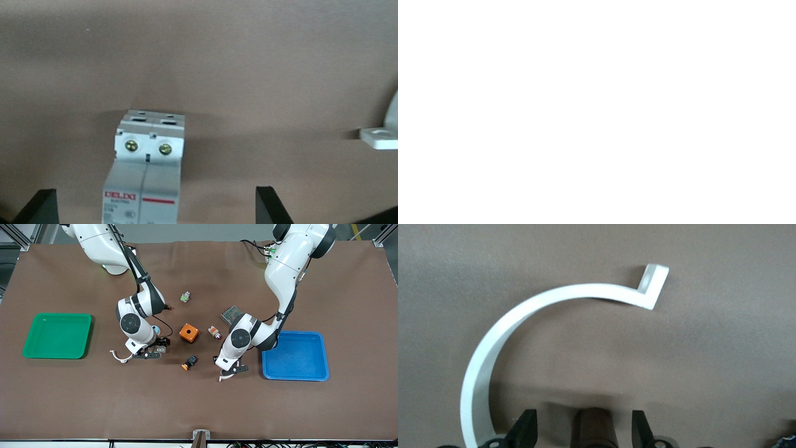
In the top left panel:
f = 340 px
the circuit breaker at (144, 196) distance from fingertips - 0.3 in
